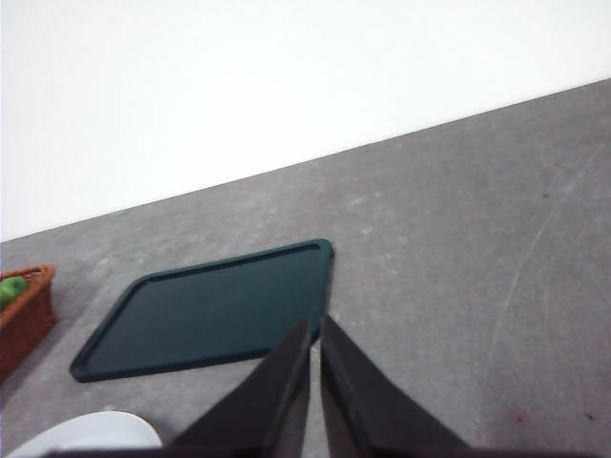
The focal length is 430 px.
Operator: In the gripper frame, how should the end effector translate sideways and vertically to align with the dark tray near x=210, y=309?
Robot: 4.2 in left / 6.7 in down.
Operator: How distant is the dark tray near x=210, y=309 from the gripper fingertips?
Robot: 13.6 in.
